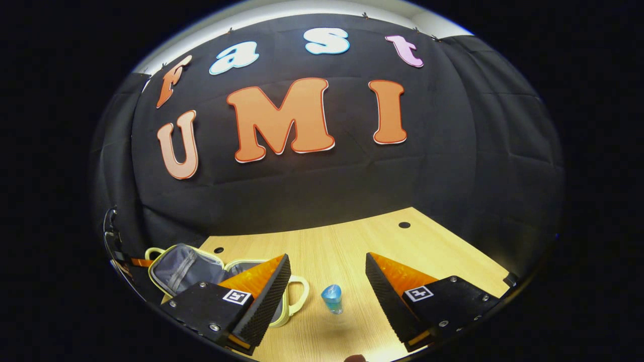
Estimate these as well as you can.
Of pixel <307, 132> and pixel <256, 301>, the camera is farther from pixel <307, 132>.
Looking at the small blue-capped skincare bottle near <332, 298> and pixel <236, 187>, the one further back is pixel <236, 187>.
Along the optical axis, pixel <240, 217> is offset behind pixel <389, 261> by 52.6 cm.
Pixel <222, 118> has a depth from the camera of 46.6 cm.
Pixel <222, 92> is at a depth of 42.3 cm.
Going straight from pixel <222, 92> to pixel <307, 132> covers 39.0 cm.
